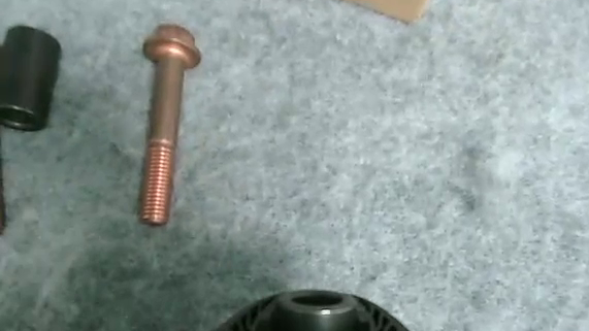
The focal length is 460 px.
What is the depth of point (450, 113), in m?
0.183
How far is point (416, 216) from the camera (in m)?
0.170
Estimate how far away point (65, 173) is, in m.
0.165
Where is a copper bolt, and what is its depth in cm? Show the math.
Location: (170, 48)
Opposite edges: (169, 219), (172, 25)
Size in pixels = √((172 - 169)² + (219 - 25)²) = 194 px
Real size ≈ 7.1 cm
Distance = focal length × real size / size in pixels = 460 × 7.1 / 194 = 16.8 cm
